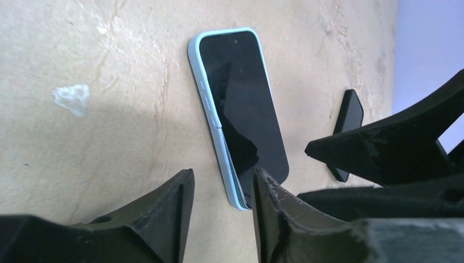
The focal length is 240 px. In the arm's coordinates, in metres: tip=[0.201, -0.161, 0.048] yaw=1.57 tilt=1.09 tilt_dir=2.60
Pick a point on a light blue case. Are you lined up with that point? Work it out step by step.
Light blue case: at (234, 192)
Going straight down, the gripper lands at: (188, 168)
Gap right in the image ≈ 0.038 m
Gap up in the image ≈ -0.022 m
Image right, in the arm's axes = (cos(yaw), sin(yaw)) = (cos(1.57), sin(1.57)) = (0.001, 1.000)
Image up, in the arm's axes = (-sin(yaw), cos(yaw)) = (-1.000, 0.001)
Move = gap right · image right + gap up · image up = 0.038 · (0.001, 1.000) + (-0.022) · (-1.000, 0.001) = (0.022, 0.038) m
New position = tip + move = (0.201, -0.161) + (0.022, 0.038) = (0.223, -0.123) m
Distance to move = √(0.022² + 0.038²) = 0.044 m
Lined up (within 0.02 m)? 0.044 ≥ 0.02, so no
